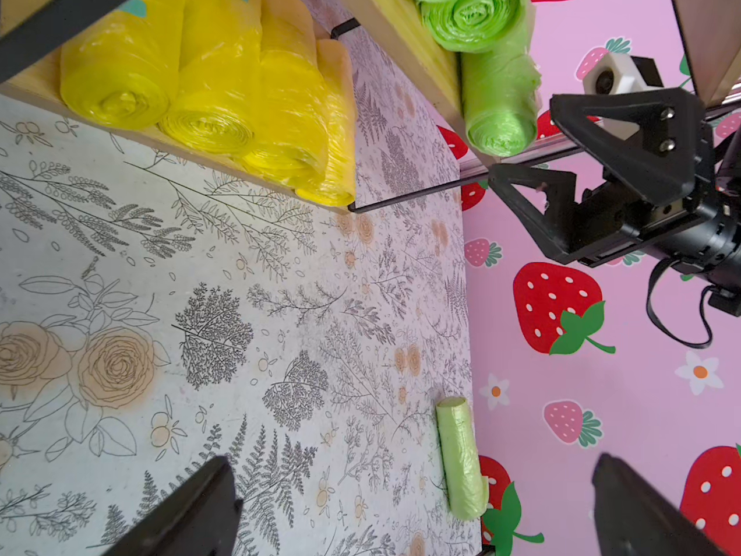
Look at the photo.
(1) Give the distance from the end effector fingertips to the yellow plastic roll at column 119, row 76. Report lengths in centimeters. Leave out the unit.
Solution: 20.2
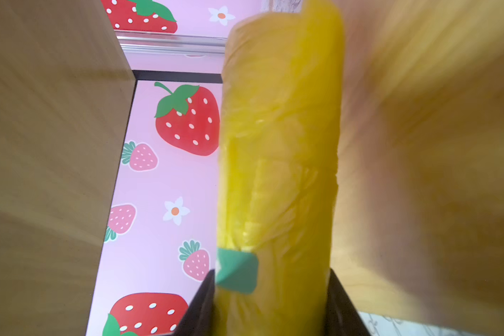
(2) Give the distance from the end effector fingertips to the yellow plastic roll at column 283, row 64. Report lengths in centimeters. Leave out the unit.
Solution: 7.8
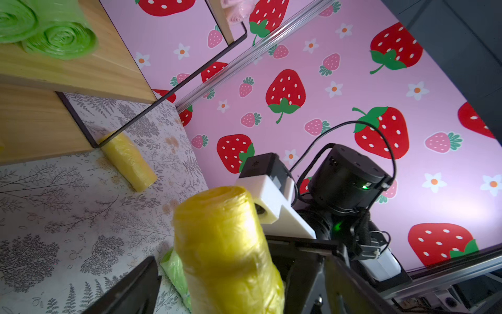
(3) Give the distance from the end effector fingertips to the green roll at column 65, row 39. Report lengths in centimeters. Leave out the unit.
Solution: 23.7
